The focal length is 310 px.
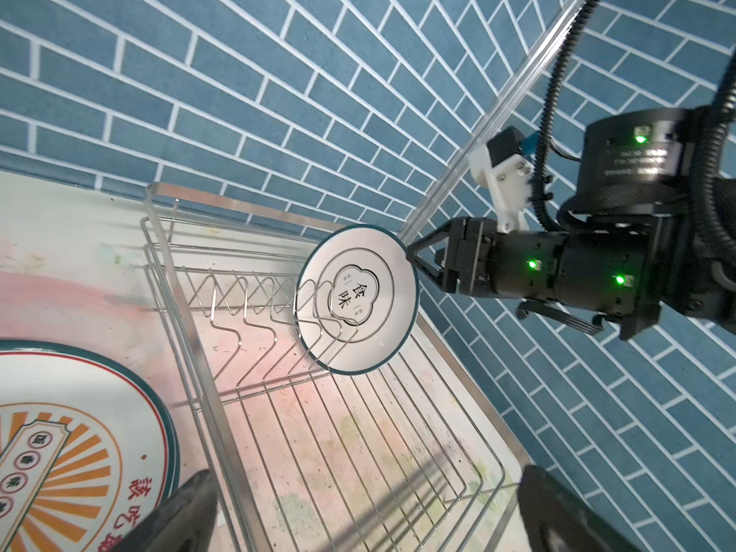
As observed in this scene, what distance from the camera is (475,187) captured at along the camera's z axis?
74.4cm

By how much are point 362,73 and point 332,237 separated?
0.936ft

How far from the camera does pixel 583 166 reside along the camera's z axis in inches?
8.11

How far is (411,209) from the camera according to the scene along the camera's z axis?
824 millimetres

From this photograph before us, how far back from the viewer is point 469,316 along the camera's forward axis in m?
0.73

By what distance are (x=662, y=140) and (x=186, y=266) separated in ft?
1.51

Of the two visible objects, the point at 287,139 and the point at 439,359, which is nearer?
the point at 287,139

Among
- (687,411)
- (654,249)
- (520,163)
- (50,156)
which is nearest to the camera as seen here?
(654,249)

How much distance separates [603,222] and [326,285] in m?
0.29

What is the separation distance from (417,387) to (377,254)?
238mm

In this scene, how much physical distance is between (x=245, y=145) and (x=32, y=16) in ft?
0.74

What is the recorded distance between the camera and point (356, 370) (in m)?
0.38

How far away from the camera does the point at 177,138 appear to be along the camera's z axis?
443 millimetres

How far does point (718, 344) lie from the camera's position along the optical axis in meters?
0.48

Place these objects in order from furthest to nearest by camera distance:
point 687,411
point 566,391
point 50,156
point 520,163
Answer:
point 566,391
point 687,411
point 50,156
point 520,163

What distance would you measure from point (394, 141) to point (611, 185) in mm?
505

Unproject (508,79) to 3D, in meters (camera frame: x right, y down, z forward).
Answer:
(0.300, -0.388, 0.695)

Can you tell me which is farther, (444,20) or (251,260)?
(444,20)

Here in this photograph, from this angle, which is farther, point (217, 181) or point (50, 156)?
point (217, 181)

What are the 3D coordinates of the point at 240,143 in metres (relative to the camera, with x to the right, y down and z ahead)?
(-0.196, -0.188, 0.491)

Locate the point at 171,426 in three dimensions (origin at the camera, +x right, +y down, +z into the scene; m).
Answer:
(-0.160, 0.114, 0.243)

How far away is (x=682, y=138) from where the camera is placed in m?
0.17

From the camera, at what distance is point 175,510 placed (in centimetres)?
7.1
